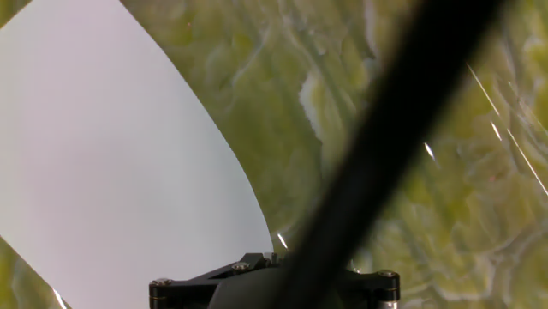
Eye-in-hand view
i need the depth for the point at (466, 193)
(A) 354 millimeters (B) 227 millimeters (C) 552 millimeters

A

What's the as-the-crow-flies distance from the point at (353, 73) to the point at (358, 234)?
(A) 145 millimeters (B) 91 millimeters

A

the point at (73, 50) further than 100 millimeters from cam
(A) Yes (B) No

A

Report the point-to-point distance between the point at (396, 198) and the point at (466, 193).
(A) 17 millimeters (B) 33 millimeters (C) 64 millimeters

C

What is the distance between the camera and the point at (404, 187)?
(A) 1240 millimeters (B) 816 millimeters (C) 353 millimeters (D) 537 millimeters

C

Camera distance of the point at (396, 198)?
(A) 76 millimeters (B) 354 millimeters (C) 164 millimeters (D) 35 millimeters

B

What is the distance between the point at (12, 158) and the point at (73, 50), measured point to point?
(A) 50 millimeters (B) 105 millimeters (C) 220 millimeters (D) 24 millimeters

B

